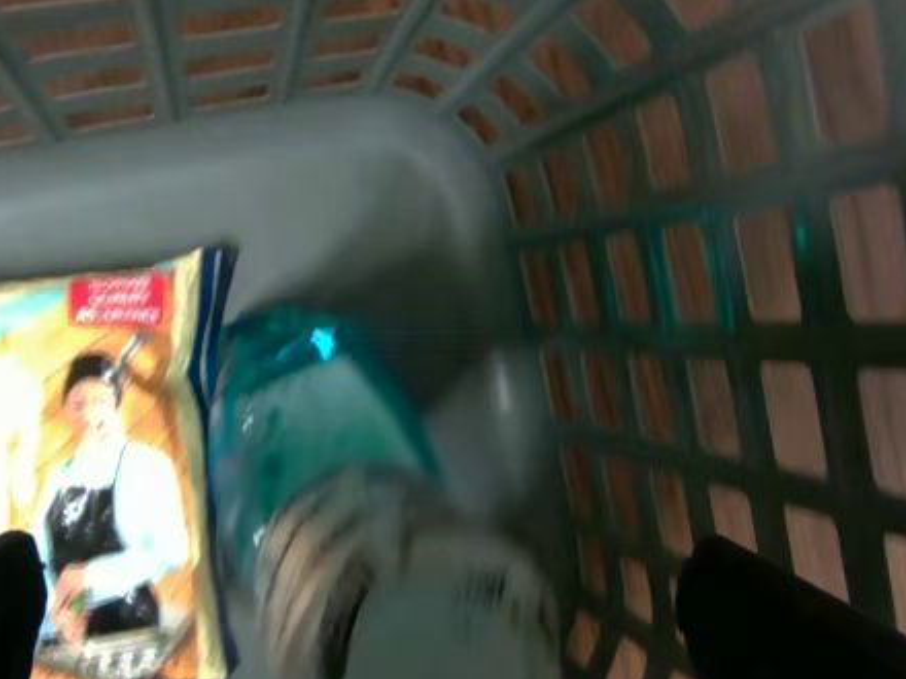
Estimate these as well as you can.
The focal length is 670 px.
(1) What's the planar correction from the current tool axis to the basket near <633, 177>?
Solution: Right: 3 inches, up: 1 inch
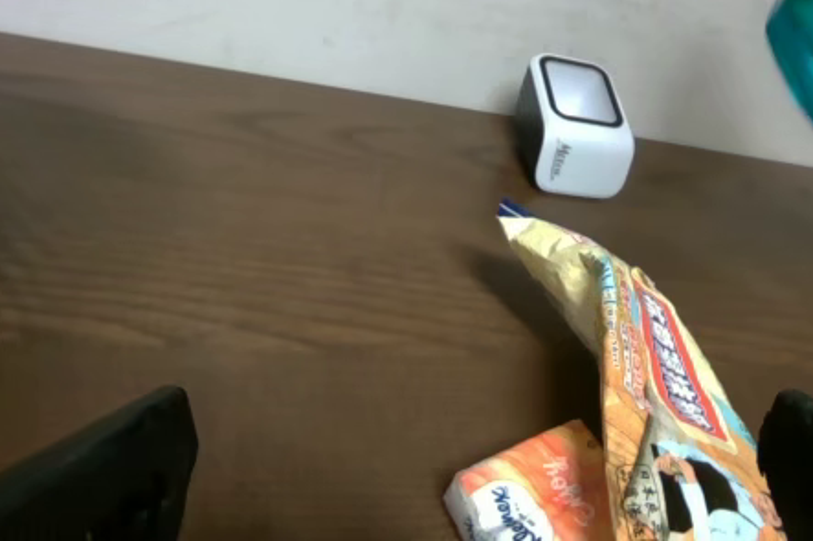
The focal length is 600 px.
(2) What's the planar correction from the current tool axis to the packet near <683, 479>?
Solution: Right: 3 inches, down: 5 inches
